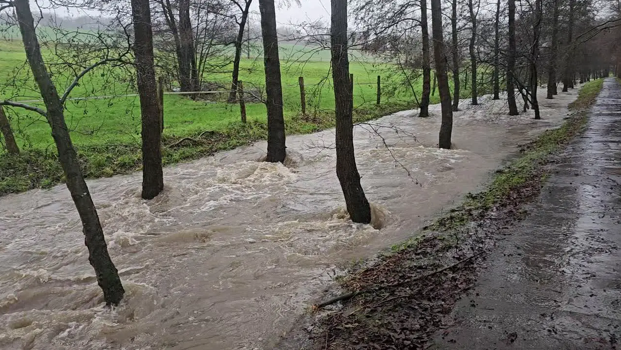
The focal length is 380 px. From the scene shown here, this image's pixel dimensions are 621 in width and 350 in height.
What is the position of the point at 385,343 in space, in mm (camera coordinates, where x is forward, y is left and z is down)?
(3517, -689, 1543)

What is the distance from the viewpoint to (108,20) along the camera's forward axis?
7.59m

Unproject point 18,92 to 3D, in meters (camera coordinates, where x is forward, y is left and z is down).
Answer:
(4.32, 3.29, -0.92)

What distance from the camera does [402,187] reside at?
29.0ft

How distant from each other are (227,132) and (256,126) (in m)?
1.79

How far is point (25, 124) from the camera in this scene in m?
14.5

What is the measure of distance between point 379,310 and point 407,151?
905 centimetres

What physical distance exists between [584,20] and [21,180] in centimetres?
2580

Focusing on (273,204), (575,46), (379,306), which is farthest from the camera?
(575,46)

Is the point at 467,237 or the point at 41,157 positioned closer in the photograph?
the point at 467,237

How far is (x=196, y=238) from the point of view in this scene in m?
6.65

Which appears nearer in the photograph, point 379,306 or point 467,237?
point 379,306

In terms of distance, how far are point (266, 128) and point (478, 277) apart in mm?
12810

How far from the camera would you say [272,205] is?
26.9 ft

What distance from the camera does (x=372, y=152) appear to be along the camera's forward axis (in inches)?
511

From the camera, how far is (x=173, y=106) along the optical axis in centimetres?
2048

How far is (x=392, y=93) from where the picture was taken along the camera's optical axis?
2148 cm

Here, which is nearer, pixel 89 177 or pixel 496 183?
pixel 496 183

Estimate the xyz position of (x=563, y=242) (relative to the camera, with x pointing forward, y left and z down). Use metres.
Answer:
(5.22, -3.43, 0.91)

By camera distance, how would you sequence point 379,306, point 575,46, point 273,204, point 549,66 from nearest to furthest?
point 379,306 < point 273,204 < point 575,46 < point 549,66

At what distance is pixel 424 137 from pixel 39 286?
13267 mm

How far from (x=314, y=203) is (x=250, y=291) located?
3.51 meters

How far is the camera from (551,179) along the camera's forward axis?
26.6 feet
